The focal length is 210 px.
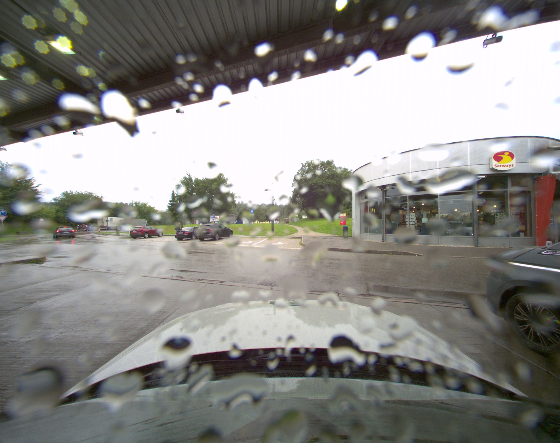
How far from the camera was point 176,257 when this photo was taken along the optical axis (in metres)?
9.64

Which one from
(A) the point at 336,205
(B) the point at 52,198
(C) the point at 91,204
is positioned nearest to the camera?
(A) the point at 336,205

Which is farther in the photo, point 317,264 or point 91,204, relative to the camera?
point 91,204

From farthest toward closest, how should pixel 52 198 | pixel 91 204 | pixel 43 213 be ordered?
pixel 91 204 > pixel 52 198 > pixel 43 213

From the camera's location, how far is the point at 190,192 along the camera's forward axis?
53.9 metres

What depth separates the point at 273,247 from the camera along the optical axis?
43.3 feet

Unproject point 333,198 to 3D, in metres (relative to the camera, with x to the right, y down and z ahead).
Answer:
(10.35, -4.47, 43.52)

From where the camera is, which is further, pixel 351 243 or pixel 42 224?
pixel 42 224

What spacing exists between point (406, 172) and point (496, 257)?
35.9ft

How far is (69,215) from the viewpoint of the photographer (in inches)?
2108

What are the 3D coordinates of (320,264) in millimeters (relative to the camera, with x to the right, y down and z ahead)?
(1324, 1564, 7604)

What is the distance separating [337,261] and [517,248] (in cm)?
550

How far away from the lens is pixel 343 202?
39.8m

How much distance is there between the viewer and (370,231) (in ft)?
49.8

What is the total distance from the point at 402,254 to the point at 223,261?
25.4 ft

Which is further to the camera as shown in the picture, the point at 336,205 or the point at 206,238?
the point at 336,205

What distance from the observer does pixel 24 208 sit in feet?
133

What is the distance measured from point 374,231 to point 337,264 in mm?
8515

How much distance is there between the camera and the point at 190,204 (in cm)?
5431

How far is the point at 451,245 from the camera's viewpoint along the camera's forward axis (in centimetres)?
1129

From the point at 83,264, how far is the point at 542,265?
12620mm

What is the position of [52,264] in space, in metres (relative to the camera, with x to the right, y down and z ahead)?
(-8.80, 1.68, 7.98)

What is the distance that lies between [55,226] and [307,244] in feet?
219
